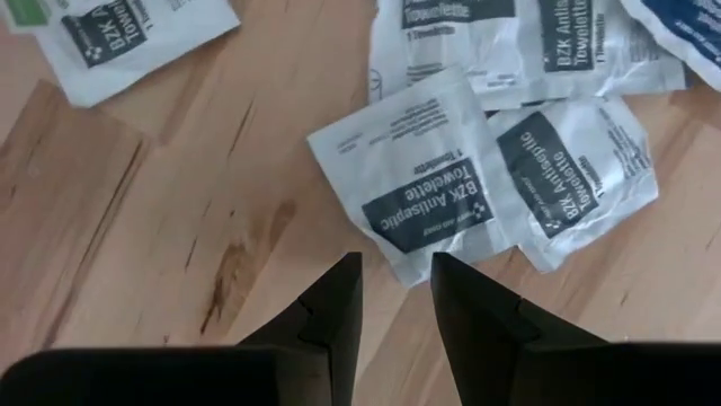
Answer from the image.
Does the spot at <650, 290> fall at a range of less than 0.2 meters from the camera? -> Yep.
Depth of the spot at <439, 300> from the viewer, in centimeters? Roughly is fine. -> 10 centimeters.
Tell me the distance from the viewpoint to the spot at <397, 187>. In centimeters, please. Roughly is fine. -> 11 centimeters.
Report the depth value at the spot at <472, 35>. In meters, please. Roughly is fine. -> 0.11 meters.
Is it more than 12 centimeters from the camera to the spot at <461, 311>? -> Nope.
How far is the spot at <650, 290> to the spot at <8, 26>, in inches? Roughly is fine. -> 9 inches.
